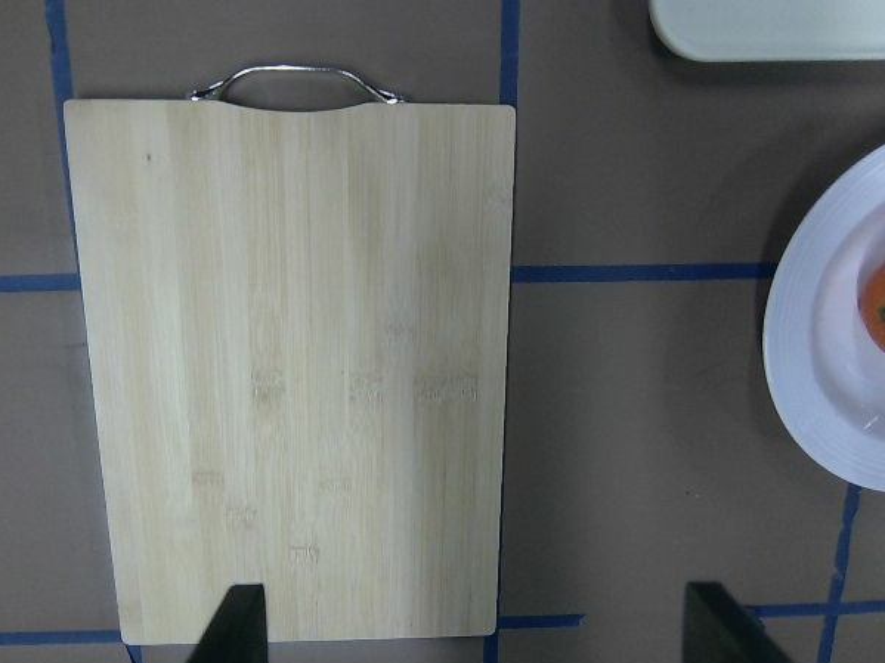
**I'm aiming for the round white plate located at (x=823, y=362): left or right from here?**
right

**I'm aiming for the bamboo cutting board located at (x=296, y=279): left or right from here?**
left

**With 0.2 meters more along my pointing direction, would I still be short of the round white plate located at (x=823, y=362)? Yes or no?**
yes

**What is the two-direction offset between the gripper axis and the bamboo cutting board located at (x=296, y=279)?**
left: 3.2 inches, up: 3.0 inches

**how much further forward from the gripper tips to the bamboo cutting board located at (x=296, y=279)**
approximately 9.2 inches

